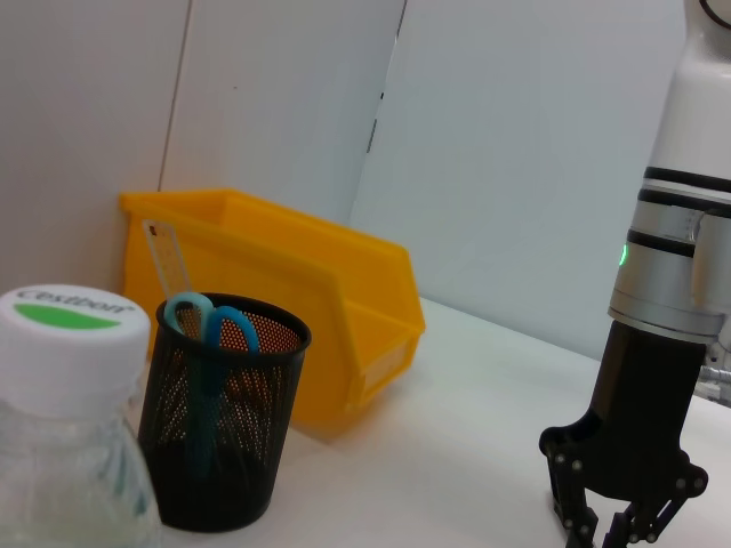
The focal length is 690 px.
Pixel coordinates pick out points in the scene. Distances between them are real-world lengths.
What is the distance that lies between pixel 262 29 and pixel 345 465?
0.379 m

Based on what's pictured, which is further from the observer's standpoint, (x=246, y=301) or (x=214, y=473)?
(x=246, y=301)

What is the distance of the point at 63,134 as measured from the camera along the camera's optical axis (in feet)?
1.479

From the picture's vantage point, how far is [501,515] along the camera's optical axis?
451mm

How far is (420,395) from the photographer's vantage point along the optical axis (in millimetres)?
603

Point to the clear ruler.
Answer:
(168, 260)

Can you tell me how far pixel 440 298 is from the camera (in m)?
0.909

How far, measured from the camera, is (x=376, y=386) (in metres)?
0.512

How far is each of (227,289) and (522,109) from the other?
49.0cm

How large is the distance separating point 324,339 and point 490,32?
0.524 metres

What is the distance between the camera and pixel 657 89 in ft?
2.541

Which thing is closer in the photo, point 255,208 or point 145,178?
point 145,178

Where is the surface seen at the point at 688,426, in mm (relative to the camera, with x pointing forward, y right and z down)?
(692, 326, 147)

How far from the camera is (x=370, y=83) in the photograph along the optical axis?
85.5 cm

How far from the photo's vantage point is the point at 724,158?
1.148 feet

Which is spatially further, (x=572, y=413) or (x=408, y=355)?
(x=572, y=413)

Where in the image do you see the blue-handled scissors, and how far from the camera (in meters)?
[210,331], 0.337 meters

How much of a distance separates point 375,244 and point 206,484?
0.277m

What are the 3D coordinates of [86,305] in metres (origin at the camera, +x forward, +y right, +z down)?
(0.154, -0.060, 0.006)
